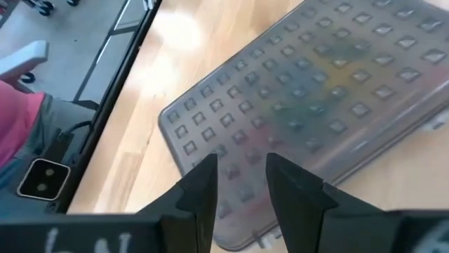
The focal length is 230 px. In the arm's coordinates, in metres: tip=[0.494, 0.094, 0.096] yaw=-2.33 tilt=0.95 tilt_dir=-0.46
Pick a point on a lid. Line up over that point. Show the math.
Lid: at (316, 92)
Spot straight below the gripper: (263, 182)
Gap right in the picture ≈ 0.040 m
Gap up in the picture ≈ 0.055 m
Picture right, in the arm's axes = (cos(yaw), sin(yaw)) = (cos(-2.33), sin(-2.33)) = (-0.688, -0.725)
Picture up, in the arm's axes = (-sin(yaw), cos(yaw)) = (0.725, -0.688)
Move = gap right × picture right + gap up × picture up = 0.040 × (-0.688, -0.725) + 0.055 × (0.725, -0.688) = (0.012, -0.067) m
Target = tip + move = (0.494, 0.094) + (0.012, -0.067) = (0.506, 0.027) m
Length of the move = √(0.012² + (-0.067)²) = 0.068 m
Already lined up (within 0.02 m)? 0.068 ≥ 0.02, so no
